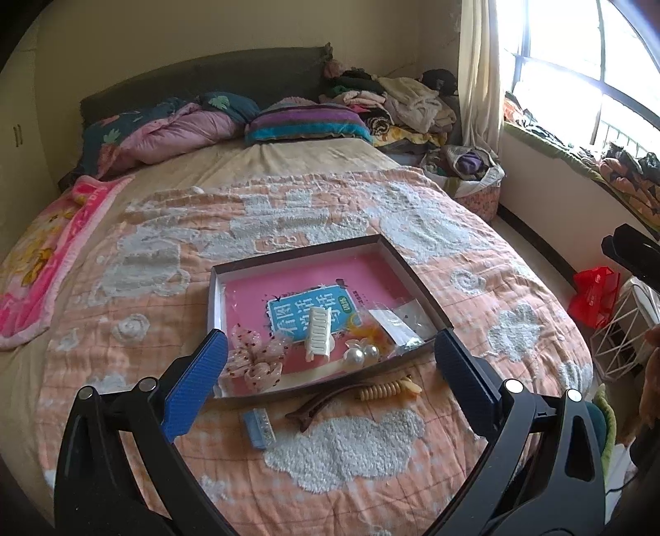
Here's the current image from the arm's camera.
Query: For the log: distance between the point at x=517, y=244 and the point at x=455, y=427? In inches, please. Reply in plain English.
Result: The segment joining the point at x=517, y=244 and the point at x=455, y=427 has a length of 63.3 inches.
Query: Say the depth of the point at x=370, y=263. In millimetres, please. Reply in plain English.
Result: From where the picture was taken, the point at x=370, y=263 is about 444 millimetres away.
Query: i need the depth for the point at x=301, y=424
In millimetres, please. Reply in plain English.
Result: The camera is separated from the point at x=301, y=424 by 230 millimetres.
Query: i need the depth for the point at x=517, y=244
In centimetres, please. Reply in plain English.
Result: The z-distance from the camera to the point at x=517, y=244 is 135.3 centimetres.
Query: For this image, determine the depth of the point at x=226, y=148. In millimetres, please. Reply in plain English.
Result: The range from the camera to the point at x=226, y=148 is 1071 millimetres.
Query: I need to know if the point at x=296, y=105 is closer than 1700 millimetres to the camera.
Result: Yes
